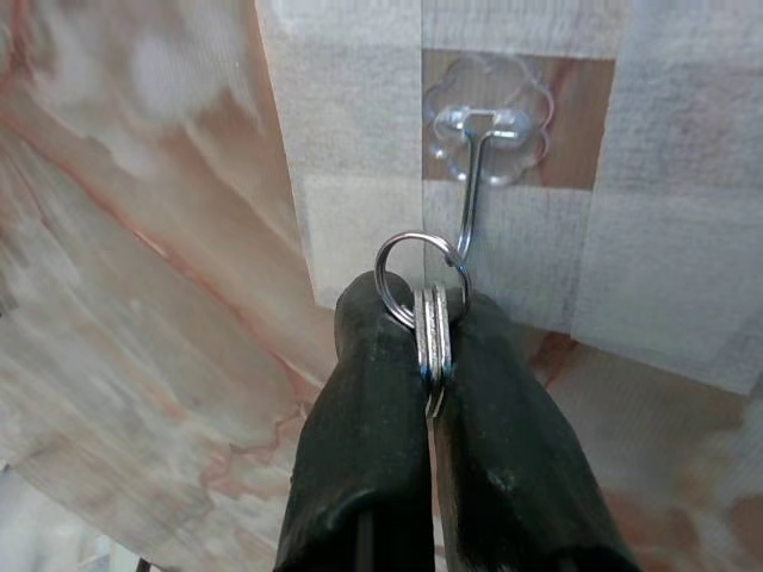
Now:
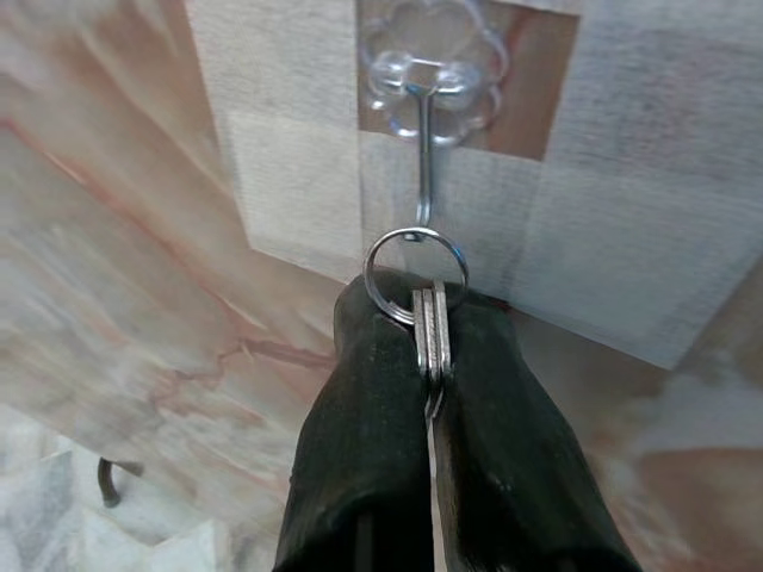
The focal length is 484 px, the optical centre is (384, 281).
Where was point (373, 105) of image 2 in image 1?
[436, 155]
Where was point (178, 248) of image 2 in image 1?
[246, 312]
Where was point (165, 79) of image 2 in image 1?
[250, 153]
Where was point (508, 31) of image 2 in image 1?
[553, 80]
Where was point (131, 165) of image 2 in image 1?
[212, 234]
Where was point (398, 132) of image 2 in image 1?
[458, 177]
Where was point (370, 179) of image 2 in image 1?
[432, 224]
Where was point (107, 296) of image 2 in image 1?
[173, 368]
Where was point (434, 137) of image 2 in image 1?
[488, 178]
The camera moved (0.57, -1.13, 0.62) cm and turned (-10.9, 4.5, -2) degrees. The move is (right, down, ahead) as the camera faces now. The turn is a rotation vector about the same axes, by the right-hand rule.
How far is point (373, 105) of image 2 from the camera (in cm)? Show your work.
Match in image 1: (436, 155)
Lens distortion: small
With the camera's turn undone = (436, 155) rotated by (10.9, -4.5, 2) degrees = (406, 53)
Shift in y = 53 − 105 = -52 px
Pixels from centre = 53 − 281 = -228 px
Depth = (focal length × move down − pixels from centre × move ahead) ÷ shift = (484 × (-1.13) − (-228) × 0.62) ÷ (-52) = (-546.92 − (-141.36)) ÷ (-52) = -405.56 ÷ (-52) = 7.8 cm
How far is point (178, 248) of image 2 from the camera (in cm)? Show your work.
Match in image 1: (246, 312)
Lens distortion: small
With the camera's turn undone = (246, 312) rotated by (10.9, -4.5, 2) degrees = (203, 213)
Shift in y = 213 − 248 = -35 px
Pixels from centre = 213 − 281 = -68 px
Depth = (focal length × move down − pixels from centre × move ahead) ÷ shift = (484 × (-1.13) − (-68) × 0.62) ÷ (-35) = (-546.92 − (-42.16)) ÷ (-35) = -504.76 ÷ (-35) = 14.4 cm
